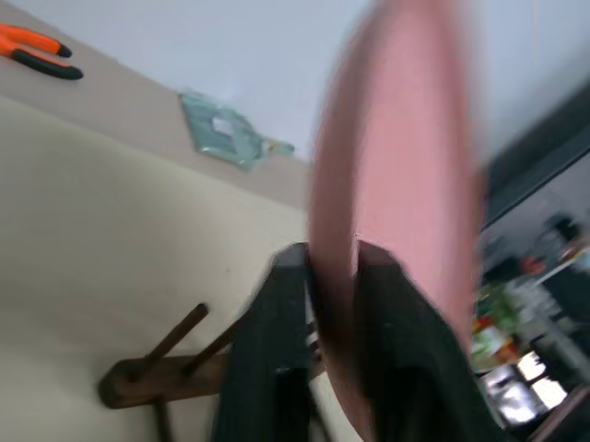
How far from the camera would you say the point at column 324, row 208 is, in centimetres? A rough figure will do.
8
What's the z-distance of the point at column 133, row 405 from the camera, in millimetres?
220
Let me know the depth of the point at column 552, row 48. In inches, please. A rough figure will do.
31
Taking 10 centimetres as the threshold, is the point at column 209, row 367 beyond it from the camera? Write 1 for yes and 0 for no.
1
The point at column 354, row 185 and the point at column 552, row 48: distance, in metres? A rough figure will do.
0.99
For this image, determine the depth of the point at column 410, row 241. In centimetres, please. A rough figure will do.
19
